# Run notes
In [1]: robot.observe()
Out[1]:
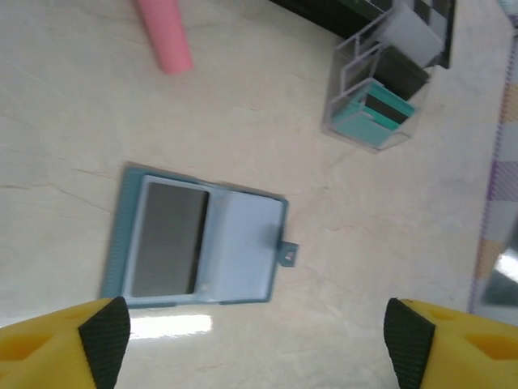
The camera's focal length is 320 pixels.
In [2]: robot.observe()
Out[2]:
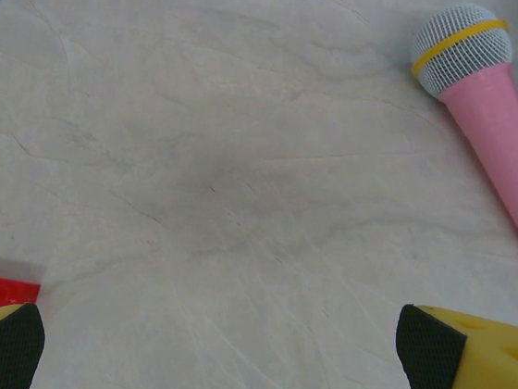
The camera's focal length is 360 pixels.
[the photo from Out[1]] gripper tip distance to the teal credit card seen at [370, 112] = 299 mm.
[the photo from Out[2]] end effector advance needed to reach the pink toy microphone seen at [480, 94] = 140 mm.
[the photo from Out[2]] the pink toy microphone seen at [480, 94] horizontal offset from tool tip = 151 mm right.
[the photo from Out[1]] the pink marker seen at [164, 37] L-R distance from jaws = 63 mm left.
